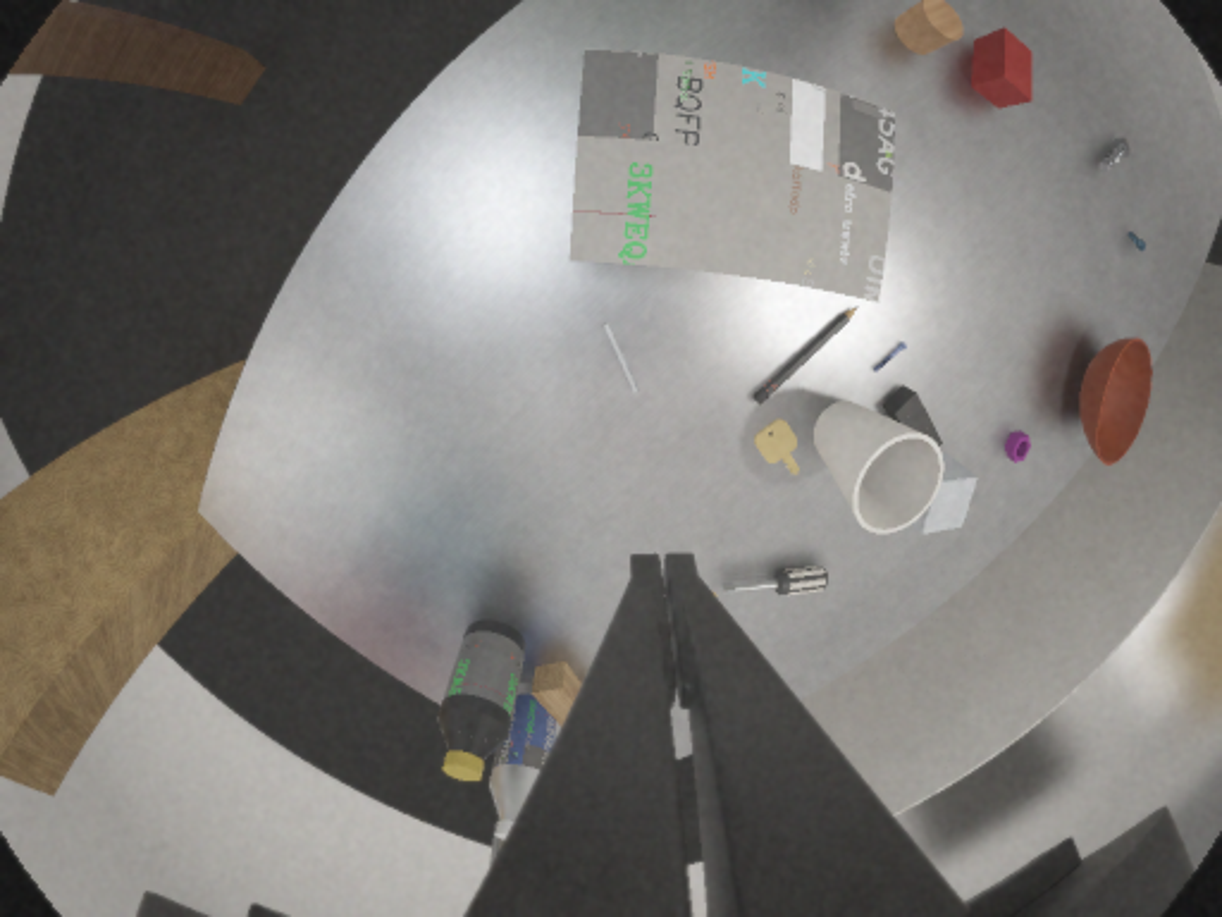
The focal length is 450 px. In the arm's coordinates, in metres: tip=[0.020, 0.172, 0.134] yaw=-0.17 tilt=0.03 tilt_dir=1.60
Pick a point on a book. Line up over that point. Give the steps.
Book: at (731, 173)
Spot straight below the gripper: (630, 359)
Offset right in the image ≈ 0.054 m
Offset up in the image ≈ 0.115 m
Image right, in the arm's axes = (cos(yaw), sin(yaw)) = (cos(-0.17), sin(-0.17)) = (0.986, -0.169)
Image up, in the arm's axes = (-sin(yaw), cos(yaw)) = (0.169, 0.986)
Move = offset right × image right + offset up × image up = 0.054 × (0.986, -0.169) + 0.115 × (0.169, 0.986) = (0.073, 0.104) m
Target = tip + move = (0.020, 0.172) + (0.073, 0.104) = (0.093, 0.276) m
Distance to move = √(0.073² + 0.104²) = 0.127 m
Lined up already (within 0.02 m)? 0.127 ≥ 0.02, so no
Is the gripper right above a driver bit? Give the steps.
Driver bit: at (621, 357)
Spot straight below the gripper: (630, 359)
Offset right in the image ≈ -0.005 m
Offset up in the image ≈ 0.002 m
Image right, in the arm's axes = (cos(yaw), sin(yaw)) = (cos(-0.17), sin(-0.17)) = (0.986, -0.169)
Image up, in the arm's axes = (-sin(yaw), cos(yaw)) = (0.169, 0.986)
Move = offset right × image right + offset up × image up = -0.005 × (0.986, -0.169) + 0.002 × (0.169, 0.986) = (-0.005, 0.003) m
Target = tip + move = (0.020, 0.172) + (-0.005, 0.003) = (0.015, 0.175) m
Distance to move = √((-0.005)² + 0.003²) = 0.006 m
Lined up (within 0.02 m)? 0.006 < 0.02, so yes
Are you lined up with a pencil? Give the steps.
Pencil: at (803, 357)
Spot straight below the gripper: (630, 359)
Offset right in the image ≈ 0.114 m
Offset up in the image ≈ 0.005 m
Image right, in the arm's axes = (cos(yaw), sin(yaw)) = (cos(-0.17), sin(-0.17)) = (0.986, -0.169)
Image up, in the arm's axes = (-sin(yaw), cos(yaw)) = (0.169, 0.986)
Move = offset right × image right + offset up × image up = 0.114 × (0.986, -0.169) + 0.005 × (0.169, 0.986) = (0.113, -0.014) m
Target = tip + move = (0.020, 0.172) + (0.113, -0.014) = (0.133, 0.158) m
Distance to move = √(0.113² + (-0.014)²) = 0.114 m
Lined up (within 0.02 m)? 0.114 ≥ 0.02, so no
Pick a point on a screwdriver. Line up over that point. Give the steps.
Screwdriver: at (784, 583)
Spot straight below the gripper: (630, 359)
Offset right in the image ≈ 0.128 m
Offset up in the image ≈ -0.178 m
Image right, in the arm's axes = (cos(yaw), sin(yaw)) = (cos(-0.17), sin(-0.17)) = (0.986, -0.169)
Image up, in the arm's axes = (-sin(yaw), cos(yaw)) = (0.169, 0.986)
Move = offset right × image right + offset up × image up = 0.128 × (0.986, -0.169) + (-0.178) × (0.169, 0.986) = (0.096, -0.197) m
Target = tip + move = (0.020, 0.172) + (0.096, -0.197) = (0.116, -0.025) m
Distance to move = √(0.096² + (-0.197)²) = 0.219 m
Lined up already (within 0.02 m)? 0.219 ≥ 0.02, so no
